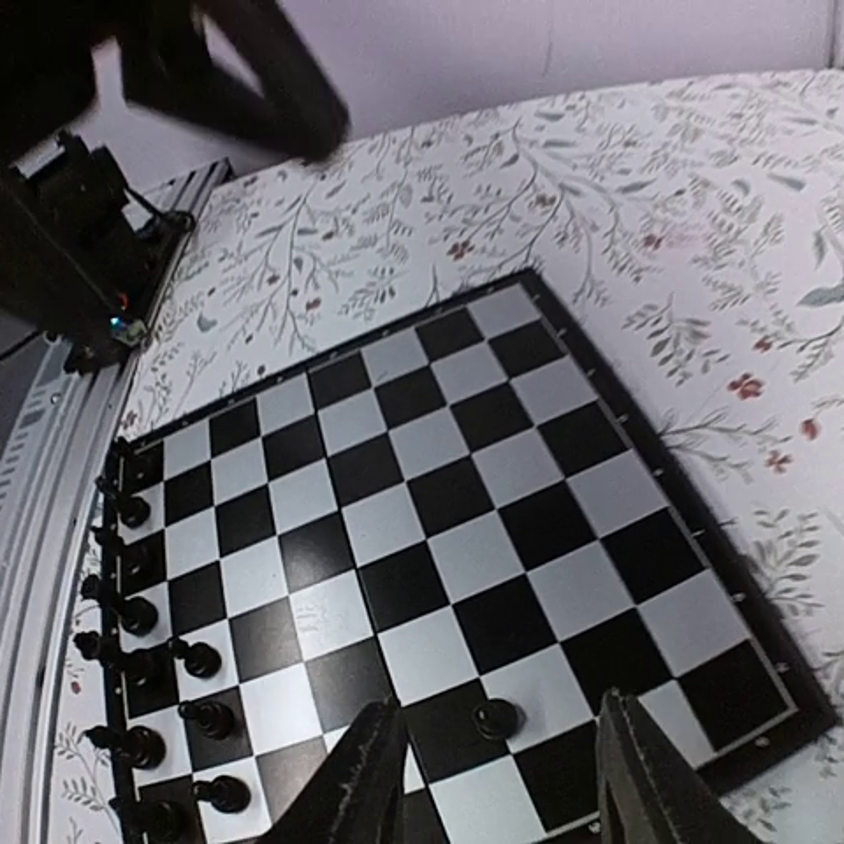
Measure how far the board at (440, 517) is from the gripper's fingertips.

16 centimeters

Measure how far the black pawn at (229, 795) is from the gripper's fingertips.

16 centimeters

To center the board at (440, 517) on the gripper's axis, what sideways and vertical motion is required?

2 centimeters left, 6 centimeters down

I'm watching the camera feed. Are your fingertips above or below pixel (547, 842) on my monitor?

above

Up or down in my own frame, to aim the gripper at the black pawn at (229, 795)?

down

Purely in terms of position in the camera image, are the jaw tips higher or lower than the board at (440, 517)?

lower

